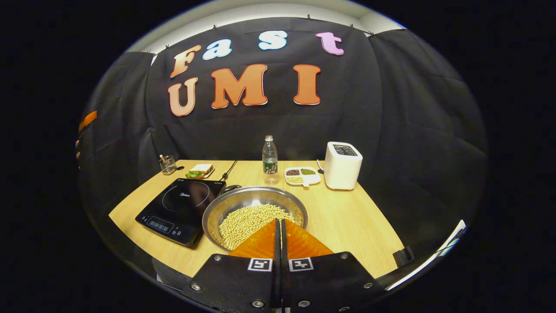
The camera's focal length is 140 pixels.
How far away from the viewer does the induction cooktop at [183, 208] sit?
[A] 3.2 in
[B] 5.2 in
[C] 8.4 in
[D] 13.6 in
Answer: [D] 13.6 in
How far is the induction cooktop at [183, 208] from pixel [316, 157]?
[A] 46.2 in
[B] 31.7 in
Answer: [B] 31.7 in
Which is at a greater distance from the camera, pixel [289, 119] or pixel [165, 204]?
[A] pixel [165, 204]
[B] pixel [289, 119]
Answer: [B] pixel [289, 119]
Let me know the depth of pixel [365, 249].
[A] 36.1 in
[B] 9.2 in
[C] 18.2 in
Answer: [B] 9.2 in
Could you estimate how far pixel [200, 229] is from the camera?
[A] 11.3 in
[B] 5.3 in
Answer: [A] 11.3 in
